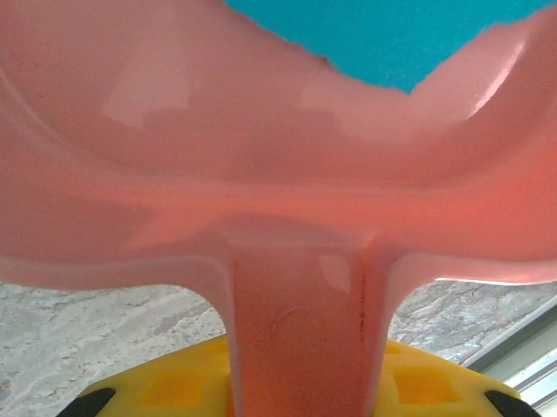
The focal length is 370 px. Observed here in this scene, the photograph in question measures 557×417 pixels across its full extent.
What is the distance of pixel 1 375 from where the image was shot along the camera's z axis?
0.136m

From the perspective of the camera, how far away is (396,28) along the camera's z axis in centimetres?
7.4

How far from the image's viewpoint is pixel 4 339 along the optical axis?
12.6cm

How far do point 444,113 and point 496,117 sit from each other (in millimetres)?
11

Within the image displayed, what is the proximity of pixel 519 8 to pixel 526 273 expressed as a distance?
5.6cm

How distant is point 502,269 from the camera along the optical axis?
0.059 m

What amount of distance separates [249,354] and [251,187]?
0.035m

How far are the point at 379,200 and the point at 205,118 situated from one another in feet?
0.133

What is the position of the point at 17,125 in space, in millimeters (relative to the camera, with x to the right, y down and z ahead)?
(-51, -16, 75)

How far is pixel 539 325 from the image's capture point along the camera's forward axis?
7.25 inches

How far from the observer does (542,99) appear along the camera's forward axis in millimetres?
78

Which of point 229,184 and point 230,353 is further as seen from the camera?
point 229,184

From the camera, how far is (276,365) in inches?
2.40

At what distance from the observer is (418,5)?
72mm

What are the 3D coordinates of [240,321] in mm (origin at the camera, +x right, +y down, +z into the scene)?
(-6, 18, 60)

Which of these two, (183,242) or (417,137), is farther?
(417,137)

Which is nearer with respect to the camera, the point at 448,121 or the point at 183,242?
the point at 183,242
